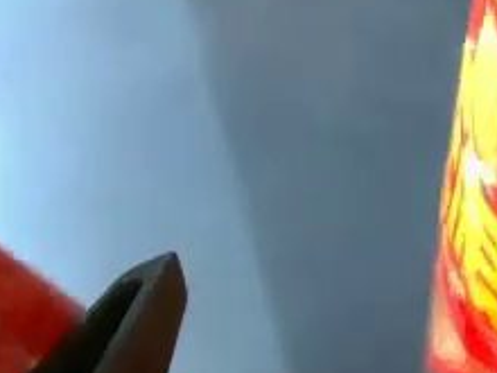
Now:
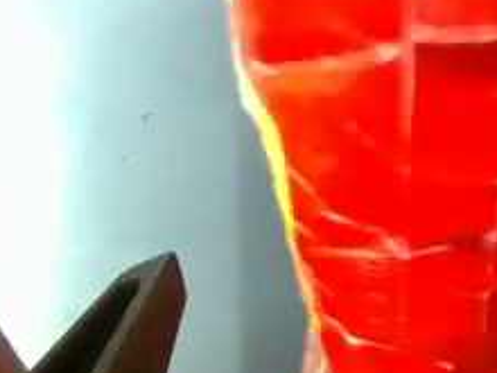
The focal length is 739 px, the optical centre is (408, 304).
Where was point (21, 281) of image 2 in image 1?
hidden
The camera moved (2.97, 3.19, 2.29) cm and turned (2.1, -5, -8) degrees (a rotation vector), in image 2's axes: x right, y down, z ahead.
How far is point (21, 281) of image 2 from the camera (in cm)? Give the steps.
In image 1: hidden, so can't triangulate
Depth ≈ 23.7 cm
